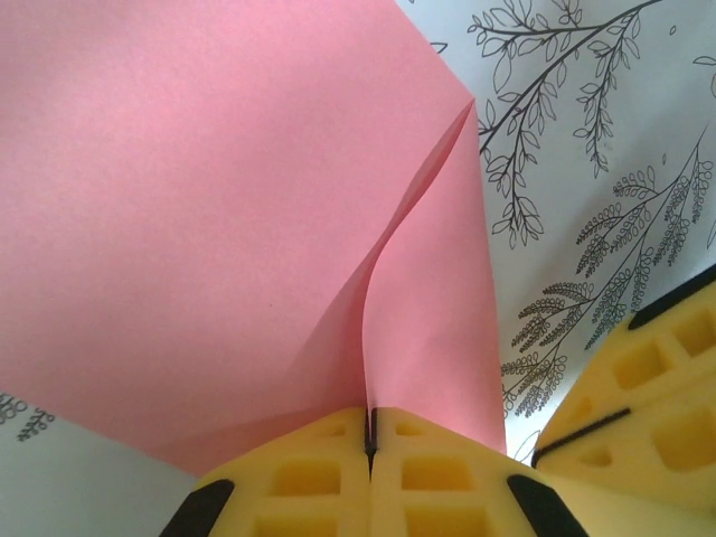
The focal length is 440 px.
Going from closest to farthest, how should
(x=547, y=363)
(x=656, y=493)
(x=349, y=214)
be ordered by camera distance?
(x=656, y=493) → (x=349, y=214) → (x=547, y=363)

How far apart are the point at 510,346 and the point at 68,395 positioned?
0.094 metres

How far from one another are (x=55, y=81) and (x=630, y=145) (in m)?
0.130

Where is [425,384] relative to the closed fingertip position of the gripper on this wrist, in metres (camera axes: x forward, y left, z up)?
(0.004, -0.013, 0.009)

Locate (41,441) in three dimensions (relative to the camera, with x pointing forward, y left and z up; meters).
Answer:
(0.072, 0.054, -0.029)

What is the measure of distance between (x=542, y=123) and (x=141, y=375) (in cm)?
10.2

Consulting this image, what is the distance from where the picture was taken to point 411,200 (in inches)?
3.65

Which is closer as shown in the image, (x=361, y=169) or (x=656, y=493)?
(x=656, y=493)

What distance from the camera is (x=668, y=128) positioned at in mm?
122

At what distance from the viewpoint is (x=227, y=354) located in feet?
0.267

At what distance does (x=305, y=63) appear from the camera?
8.2 cm

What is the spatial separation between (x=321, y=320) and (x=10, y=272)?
0.052 m

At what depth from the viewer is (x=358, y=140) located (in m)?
0.087

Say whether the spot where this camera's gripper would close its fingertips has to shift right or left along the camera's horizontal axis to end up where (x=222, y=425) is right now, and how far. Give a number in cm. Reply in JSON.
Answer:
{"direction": "left", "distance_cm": 2.8}

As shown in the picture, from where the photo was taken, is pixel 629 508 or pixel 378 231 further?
pixel 378 231

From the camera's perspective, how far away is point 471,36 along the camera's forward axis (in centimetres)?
9.5

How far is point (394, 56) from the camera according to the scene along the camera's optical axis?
0.290 ft

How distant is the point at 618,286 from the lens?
121 mm

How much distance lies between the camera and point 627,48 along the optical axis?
11.2cm

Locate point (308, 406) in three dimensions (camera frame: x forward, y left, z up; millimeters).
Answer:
(89, 11, -28)

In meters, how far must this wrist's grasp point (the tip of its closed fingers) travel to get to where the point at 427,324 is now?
0.026

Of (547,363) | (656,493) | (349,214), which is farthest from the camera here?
(547,363)

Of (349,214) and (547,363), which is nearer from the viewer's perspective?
(349,214)

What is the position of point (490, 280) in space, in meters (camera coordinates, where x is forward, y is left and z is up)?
(0.103, -0.030, -0.003)

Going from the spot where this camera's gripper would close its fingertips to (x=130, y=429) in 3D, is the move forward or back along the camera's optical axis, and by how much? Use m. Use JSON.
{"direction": "back", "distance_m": 0.017}

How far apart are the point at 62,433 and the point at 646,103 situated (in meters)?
0.154

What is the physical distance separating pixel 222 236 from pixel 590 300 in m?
0.096
